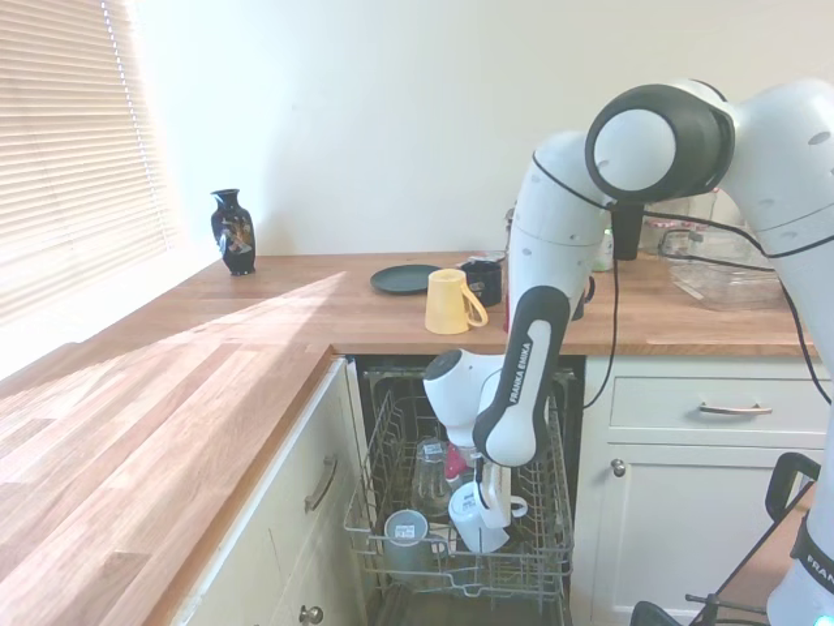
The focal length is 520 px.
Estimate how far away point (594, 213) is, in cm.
57.9
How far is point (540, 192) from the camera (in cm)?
59.0
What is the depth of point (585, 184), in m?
0.56
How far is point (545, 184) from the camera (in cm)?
58.3
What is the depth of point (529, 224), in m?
0.61
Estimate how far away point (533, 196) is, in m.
0.60
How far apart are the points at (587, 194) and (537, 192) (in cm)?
5.5
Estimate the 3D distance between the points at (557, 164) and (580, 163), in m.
0.03
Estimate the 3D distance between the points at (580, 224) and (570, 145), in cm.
8.7
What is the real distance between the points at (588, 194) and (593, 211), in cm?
2.1
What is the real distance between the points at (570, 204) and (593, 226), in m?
0.04
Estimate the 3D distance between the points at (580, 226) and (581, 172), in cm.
5.9
